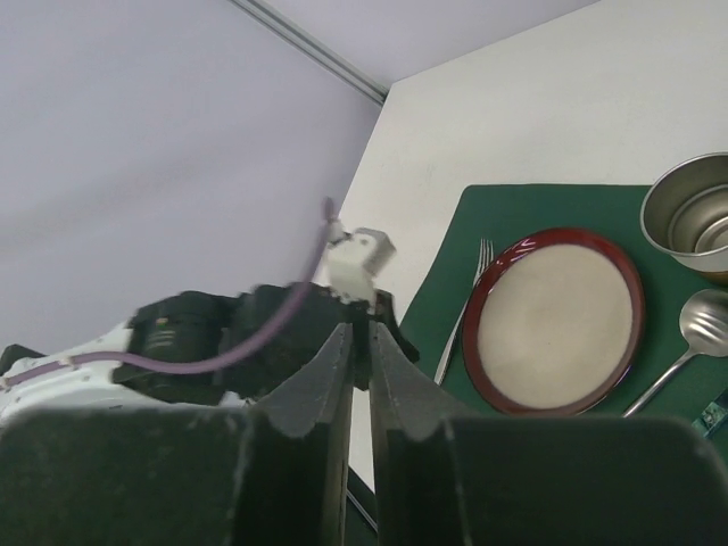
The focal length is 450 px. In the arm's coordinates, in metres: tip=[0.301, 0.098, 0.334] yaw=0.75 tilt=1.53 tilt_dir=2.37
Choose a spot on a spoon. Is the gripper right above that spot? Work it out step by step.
Spoon: at (703, 315)
Spot straight below the gripper: (714, 465)
Offset right in the picture ≈ 0.039 m, after correcting for the viewing angle (in raw pixels, the point is left of the landing spot)
Offset up in the picture ≈ 0.098 m
Picture right, in the arm's axes = (cos(yaw), sin(yaw)) = (cos(0.75), sin(0.75)) = (0.732, 0.682)
Picture up, in the arm's axes = (-sin(yaw), cos(yaw)) = (-0.682, 0.732)
Move = offset right × picture right + offset up × picture up = 0.039 × (0.732, 0.682) + 0.098 × (-0.682, 0.732) = (-0.038, 0.098) m
Goal = tip + move = (0.301, 0.098) + (-0.038, 0.098) = (0.263, 0.196) m
Length of the move = √((-0.038)² + 0.098²) = 0.105 m
Lined up (within 0.02 m)? 0.105 ≥ 0.02, so no
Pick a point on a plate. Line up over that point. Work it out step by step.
Plate: at (554, 315)
Spot straight below the gripper: (714, 465)
Offset right in the picture ≈ -0.079 m
Offset up in the picture ≈ 0.157 m
Picture right, in the arm's axes = (cos(yaw), sin(yaw)) = (cos(0.75), sin(0.75)) = (0.732, 0.682)
Picture up, in the arm's axes = (-sin(yaw), cos(yaw)) = (-0.682, 0.732)
Move = offset right × picture right + offset up × picture up = -0.079 × (0.732, 0.682) + 0.157 × (-0.682, 0.732) = (-0.165, 0.061) m
Goal = tip + move = (0.301, 0.098) + (-0.165, 0.061) = (0.136, 0.159) m
Length of the move = √((-0.165)² + 0.061²) = 0.176 m
Lined up to begin with (within 0.02 m)? 0.176 ≥ 0.02, so no
